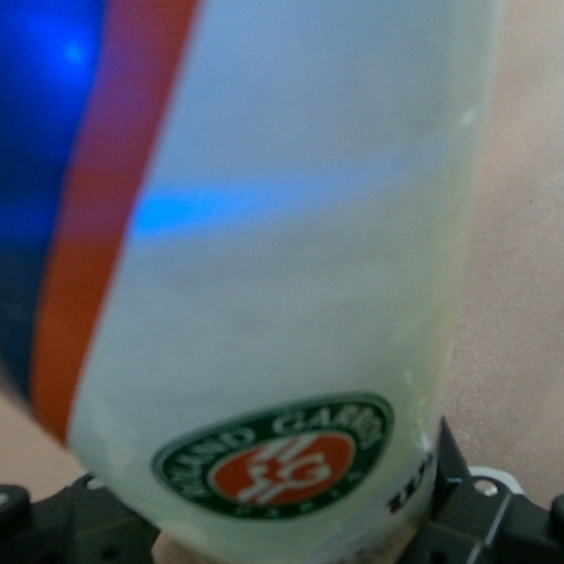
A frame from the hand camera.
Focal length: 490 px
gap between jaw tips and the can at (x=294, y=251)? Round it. The gap is 0.12 m.
